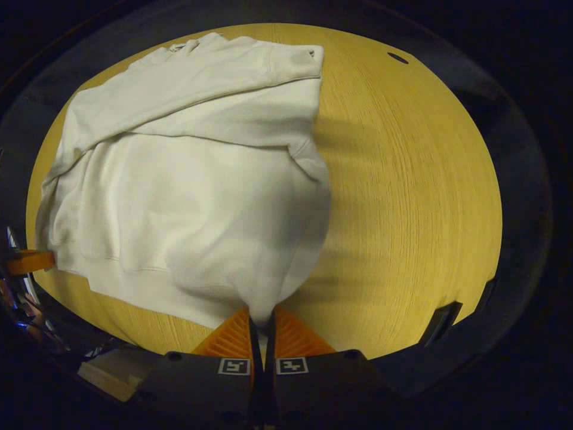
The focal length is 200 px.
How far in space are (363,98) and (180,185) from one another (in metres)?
0.241

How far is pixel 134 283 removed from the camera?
5.24 inches

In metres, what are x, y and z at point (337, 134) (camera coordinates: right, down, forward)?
(0.054, -0.092, 0.175)

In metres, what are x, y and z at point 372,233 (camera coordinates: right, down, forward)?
(0.080, 0.018, 0.164)

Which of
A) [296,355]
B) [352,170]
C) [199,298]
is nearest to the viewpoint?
[296,355]

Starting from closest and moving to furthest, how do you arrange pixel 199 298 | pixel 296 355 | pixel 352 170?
pixel 296 355, pixel 199 298, pixel 352 170

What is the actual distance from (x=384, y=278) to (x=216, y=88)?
0.285 metres

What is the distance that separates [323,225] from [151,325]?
8.66 inches

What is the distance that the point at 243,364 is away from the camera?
5.8 cm

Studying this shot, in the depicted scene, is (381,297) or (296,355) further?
(381,297)

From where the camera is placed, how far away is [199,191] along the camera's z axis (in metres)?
0.152

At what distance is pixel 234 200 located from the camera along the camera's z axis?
15.4 cm

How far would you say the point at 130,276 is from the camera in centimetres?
13.3

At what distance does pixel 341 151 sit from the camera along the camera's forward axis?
0.172m

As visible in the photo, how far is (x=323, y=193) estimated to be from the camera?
6.22 inches

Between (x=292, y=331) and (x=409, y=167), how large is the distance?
0.207 metres

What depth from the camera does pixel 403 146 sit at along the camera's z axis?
179 mm

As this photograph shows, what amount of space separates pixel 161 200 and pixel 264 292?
130 millimetres

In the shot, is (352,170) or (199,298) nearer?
(199,298)

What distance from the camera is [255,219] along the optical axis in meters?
0.154

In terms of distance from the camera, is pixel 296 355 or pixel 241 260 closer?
pixel 296 355

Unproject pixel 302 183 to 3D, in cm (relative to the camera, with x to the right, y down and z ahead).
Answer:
(1.4, -3.0, 16.0)

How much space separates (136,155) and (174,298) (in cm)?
17.4
